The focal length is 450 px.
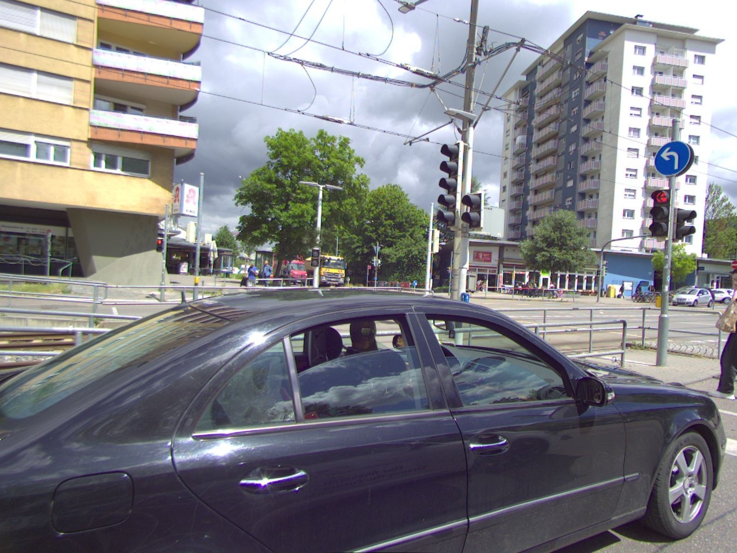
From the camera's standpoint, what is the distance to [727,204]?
254 feet

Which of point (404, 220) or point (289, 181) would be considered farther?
point (404, 220)

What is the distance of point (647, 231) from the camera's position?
7.92 meters

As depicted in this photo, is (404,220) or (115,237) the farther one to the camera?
(404,220)

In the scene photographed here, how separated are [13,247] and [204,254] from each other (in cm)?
3091

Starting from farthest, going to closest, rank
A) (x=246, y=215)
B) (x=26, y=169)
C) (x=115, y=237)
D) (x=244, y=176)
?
(x=246, y=215) > (x=244, y=176) > (x=115, y=237) > (x=26, y=169)

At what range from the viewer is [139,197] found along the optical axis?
23178 millimetres

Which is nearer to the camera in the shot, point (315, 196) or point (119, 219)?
point (119, 219)

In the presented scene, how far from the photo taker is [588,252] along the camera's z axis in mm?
47903

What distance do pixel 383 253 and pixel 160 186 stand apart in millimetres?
39741

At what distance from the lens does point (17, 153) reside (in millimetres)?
21214

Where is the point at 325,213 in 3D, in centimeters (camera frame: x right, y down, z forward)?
(-296, -424, 3193)

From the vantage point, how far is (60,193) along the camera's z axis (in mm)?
21796

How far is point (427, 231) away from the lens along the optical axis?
17.2 meters

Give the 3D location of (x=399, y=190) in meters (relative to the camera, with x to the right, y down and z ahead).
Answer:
(4.44, -11.83, 64.55)

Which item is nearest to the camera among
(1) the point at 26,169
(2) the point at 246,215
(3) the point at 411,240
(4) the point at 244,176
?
(1) the point at 26,169

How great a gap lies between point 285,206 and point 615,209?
170ft

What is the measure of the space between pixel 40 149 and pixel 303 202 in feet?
42.9

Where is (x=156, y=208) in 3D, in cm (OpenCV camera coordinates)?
(-1079, -331, 2354)

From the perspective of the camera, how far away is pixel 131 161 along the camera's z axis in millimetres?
28288

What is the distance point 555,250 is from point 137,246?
39.3 meters

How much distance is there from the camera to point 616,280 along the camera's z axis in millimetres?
59282

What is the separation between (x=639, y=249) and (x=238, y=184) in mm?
52334
